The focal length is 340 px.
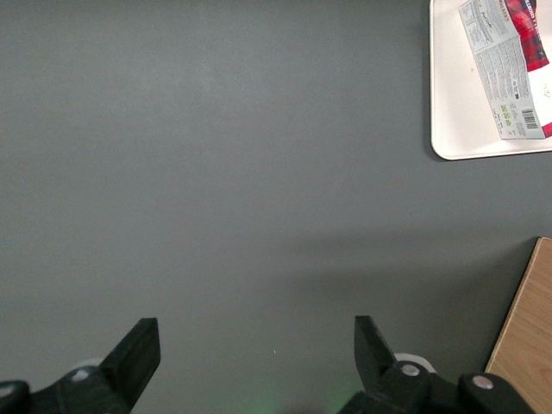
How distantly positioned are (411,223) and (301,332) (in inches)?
10.71

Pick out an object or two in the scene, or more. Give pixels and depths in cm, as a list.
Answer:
- cabinet [526, 328]: 54.2 cm
- box [504, 65]: 46.7 cm
- tray [453, 113]: 52.7 cm

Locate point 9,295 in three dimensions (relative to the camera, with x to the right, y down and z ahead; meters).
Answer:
(-0.478, 0.149, 0.591)

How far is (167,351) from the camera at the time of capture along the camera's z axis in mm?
610

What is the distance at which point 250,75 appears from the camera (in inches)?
20.48

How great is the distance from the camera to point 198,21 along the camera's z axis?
506 millimetres

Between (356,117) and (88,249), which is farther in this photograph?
(88,249)

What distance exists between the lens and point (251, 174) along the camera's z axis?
0.55 m

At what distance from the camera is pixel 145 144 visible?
1.773ft

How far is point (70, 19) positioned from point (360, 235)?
569 mm

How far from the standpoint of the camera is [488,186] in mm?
550

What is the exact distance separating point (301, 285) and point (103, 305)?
0.36 m

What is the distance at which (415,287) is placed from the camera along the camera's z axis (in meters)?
0.58

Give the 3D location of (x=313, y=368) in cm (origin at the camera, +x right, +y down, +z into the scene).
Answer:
(6.5, 29.0, 61.5)

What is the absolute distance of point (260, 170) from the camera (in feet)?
1.80

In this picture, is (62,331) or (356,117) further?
(62,331)

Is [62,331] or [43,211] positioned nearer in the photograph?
[43,211]

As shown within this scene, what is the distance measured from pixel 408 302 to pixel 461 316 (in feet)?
0.33
